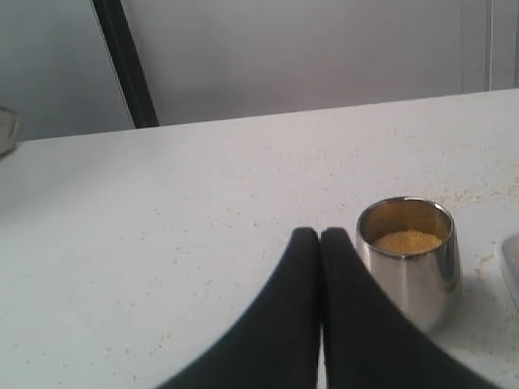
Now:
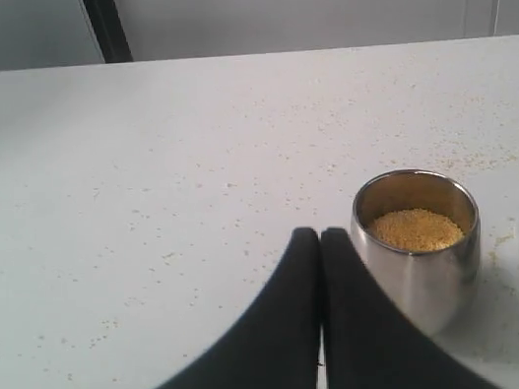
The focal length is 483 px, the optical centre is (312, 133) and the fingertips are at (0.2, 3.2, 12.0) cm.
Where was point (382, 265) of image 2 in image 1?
[382, 271]
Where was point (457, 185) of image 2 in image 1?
[437, 206]
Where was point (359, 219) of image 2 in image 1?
[363, 236]
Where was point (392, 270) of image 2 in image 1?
[390, 274]
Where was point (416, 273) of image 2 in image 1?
[408, 274]
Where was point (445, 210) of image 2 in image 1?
[430, 228]
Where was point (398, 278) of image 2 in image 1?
[395, 280]
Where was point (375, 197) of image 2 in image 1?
[375, 220]
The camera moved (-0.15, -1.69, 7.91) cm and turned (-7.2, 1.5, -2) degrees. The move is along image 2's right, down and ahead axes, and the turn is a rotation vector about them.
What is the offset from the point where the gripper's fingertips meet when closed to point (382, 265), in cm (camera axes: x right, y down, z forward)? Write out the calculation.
In image 1: (382, 271)
Lens distortion: small
Corrected for the turn = (382, 271) rotated by (7.2, -1.5, 2) degrees = (364, 209)
Shift in y = 209 − 265 = -56 px
Pixels from centre = 209 − 133 = 76 px
Depth = (focal length × move down − pixels from centre × move ahead) / shift = (483 × (-1.69) − 76 × 7.91) / (-56) = (-816.27 − 601.16) / (-56) = -1417.43 / (-56) = 25.3 cm
Right of the camera = (x − centre x) × depth / focal length = (382 − 312) × 25.3 / 483 = 3.7 cm
Down from the camera = (y − centre y) × depth / focal length = (265 − 133) × 25.3 / 483 = 6.9 cm
From the fingertips = (right, down, depth) − fingertips = (3.7, 6.9, 25.3) − (0.2, 3.2, 12.0) = (3.5, 3.7, 13.3) cm
If I closed now, would that point be between the fingertips? no
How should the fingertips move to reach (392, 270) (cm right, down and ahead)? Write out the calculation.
In image 1: (390, 274)
Lens distortion: small
Corrected for the turn = (390, 274) rotated by (7.2, -1.5, 2) degrees = (371, 212)
Shift in y = 212 − 270 = -58 px
Pixels from centre = 212 − 133 = 79 px
Depth = (focal length × move down − pixels from centre × move ahead) / shift = (483 × (-1.69) − 79 × 7.91) / (-58) = (-816.27 − 624.89) / (-58) = -1441.16 / (-58) = 24.8 cm
Right of the camera = (x − centre x) × depth / focal length = (392 − 312) × 24.8 / 483 = 4.1 cm
Down from the camera = (y − centre y) × depth / focal length = (270 − 133) × 24.8 / 483 = 7.0 cm
From the fingertips = (right, down, depth) − fingertips = (4.1, 7.0, 24.8) − (0.2, 3.2, 12.0) = (3.9, 3.8, 12.8) cm
If I closed now, would that point be between the fingertips? no
